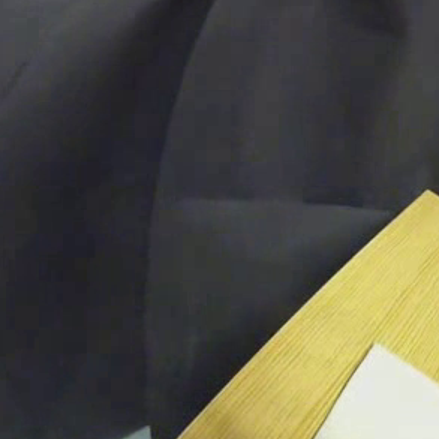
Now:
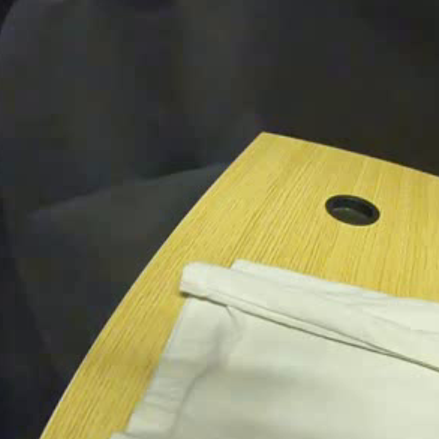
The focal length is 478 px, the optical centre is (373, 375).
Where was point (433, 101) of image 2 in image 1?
out of view
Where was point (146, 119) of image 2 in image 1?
[328, 145]
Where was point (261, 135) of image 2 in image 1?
[427, 193]
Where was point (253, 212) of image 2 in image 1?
[403, 287]
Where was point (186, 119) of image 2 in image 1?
[368, 157]
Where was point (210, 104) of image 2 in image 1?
[397, 150]
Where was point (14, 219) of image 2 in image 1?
[158, 204]
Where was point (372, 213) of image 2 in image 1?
out of view
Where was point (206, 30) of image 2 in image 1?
[423, 75]
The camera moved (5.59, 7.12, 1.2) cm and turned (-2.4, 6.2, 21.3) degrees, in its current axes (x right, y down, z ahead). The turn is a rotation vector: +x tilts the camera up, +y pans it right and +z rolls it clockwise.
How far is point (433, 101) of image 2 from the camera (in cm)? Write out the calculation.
Match in image 1: out of view, so can't triangulate
Estimated depth ≈ 43.6 cm
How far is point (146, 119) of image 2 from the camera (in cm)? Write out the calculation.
Match in image 1: (328, 145)
Lens distortion: too large to triangulate
Estimated depth ≈ 41.0 cm
